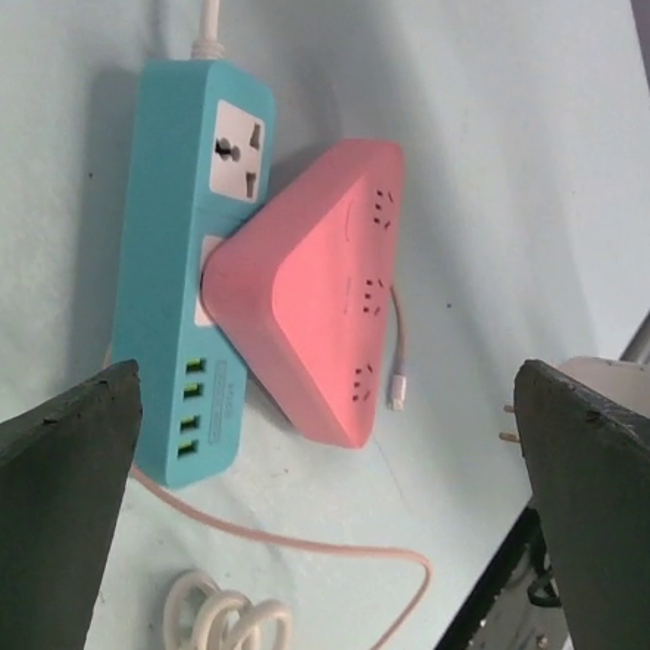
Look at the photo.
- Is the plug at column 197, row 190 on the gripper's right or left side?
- Left for the plug at column 197, row 190.
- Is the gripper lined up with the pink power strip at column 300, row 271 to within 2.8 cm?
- No
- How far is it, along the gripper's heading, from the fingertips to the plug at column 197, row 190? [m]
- That'd be 0.091 m.
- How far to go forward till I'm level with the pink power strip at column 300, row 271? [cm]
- About 7.7 cm, forward only.
